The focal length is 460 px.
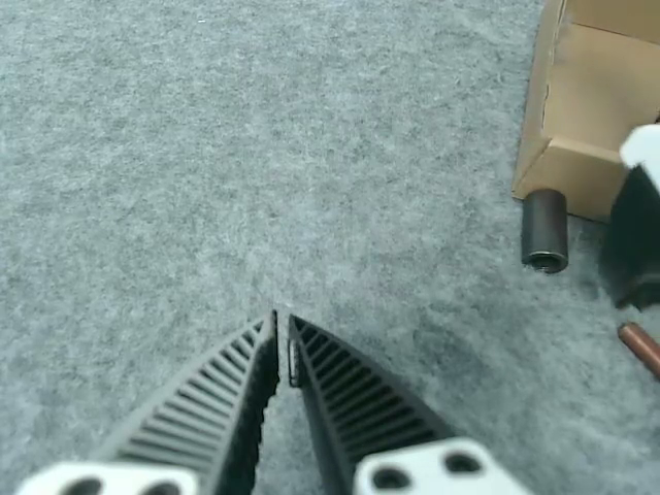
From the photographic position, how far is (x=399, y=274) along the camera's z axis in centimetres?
19.6

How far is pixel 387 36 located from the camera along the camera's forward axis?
0.262 m

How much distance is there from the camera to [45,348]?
0.183 m

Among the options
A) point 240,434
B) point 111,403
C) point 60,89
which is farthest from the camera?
point 60,89

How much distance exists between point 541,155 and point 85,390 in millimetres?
206

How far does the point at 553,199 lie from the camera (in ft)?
0.680

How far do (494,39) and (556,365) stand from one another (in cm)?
18.6

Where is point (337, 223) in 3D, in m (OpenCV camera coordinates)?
(0.005, -0.012, 0.206)

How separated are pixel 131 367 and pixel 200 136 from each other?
0.365 ft

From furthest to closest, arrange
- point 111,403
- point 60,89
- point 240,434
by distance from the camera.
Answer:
point 60,89 > point 111,403 > point 240,434

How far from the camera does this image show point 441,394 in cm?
17.7

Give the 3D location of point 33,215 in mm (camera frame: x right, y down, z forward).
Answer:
(-131, -16, 209)

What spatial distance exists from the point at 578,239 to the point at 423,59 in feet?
0.415

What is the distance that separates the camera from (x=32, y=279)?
196 millimetres

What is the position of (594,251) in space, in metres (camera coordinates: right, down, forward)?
(0.119, 0.000, 0.208)

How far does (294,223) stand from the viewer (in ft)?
0.672

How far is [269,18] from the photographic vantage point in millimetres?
262

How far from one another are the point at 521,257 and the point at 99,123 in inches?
8.21

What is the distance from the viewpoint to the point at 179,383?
0.098 meters

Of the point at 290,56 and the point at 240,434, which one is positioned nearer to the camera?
the point at 240,434

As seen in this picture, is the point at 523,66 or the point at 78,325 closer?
the point at 78,325

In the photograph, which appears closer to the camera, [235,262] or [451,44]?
[235,262]

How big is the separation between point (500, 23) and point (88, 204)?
245 mm
